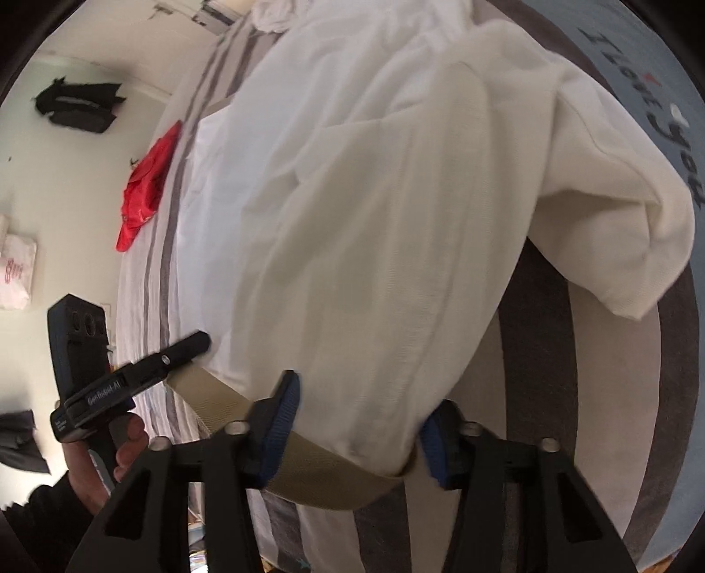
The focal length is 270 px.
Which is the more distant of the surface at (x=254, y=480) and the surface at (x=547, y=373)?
The surface at (x=547, y=373)
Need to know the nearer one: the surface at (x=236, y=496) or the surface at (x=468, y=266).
The surface at (x=236, y=496)
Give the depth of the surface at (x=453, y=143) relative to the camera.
3.5 inches
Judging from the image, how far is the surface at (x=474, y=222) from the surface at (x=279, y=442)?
4.1 inches
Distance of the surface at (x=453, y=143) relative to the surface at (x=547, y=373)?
5.1 inches
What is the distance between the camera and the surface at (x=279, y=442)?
3.2 inches
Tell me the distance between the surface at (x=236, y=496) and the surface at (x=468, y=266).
4.0 inches
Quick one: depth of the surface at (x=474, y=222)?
3.5 inches
